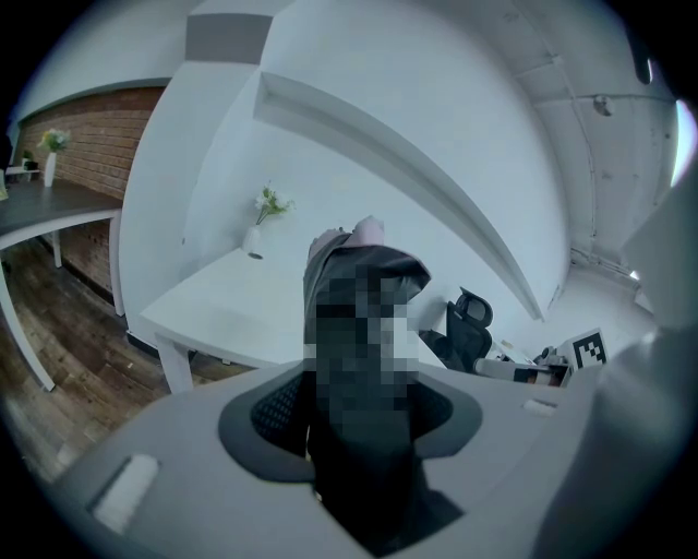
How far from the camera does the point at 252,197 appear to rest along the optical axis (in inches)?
24.61

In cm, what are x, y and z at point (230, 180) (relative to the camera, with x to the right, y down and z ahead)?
(-52.5, -43.6, 57.2)

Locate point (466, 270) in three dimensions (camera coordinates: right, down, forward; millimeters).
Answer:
(888, -66, 1097)

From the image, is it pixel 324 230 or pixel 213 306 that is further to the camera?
pixel 324 230

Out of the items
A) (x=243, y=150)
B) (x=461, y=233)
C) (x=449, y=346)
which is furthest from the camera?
(x=461, y=233)

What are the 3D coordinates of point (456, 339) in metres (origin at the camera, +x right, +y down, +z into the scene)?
(0.704, 0.396, 0.937)

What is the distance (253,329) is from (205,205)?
60.6cm

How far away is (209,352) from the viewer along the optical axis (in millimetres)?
212

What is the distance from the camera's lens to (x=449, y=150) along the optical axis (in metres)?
0.598

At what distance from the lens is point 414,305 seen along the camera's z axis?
1.069 m

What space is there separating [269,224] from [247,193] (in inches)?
6.87

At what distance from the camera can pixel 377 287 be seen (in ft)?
0.321

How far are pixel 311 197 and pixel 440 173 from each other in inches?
24.87

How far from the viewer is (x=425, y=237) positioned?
91.1cm

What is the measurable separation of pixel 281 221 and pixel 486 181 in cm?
114.6

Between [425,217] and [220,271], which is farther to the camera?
[425,217]

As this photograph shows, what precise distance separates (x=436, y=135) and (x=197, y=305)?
1.050 m

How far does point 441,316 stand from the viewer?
118.9 centimetres

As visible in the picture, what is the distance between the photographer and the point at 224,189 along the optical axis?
576 millimetres

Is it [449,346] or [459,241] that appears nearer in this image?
[449,346]

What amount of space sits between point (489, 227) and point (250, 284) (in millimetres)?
1341

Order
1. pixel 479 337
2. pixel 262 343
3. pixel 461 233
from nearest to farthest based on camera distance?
pixel 262 343 < pixel 479 337 < pixel 461 233

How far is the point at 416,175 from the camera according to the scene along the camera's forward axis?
0.765m
